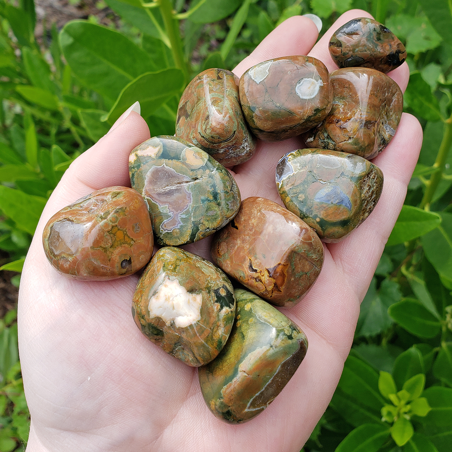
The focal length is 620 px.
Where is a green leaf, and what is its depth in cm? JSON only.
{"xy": [102, 57], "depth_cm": 31.4}
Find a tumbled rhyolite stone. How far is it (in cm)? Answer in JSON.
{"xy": [252, 361], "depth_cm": 24.7}
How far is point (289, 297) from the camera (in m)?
0.27
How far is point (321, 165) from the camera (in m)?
0.28
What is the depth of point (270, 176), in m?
0.31
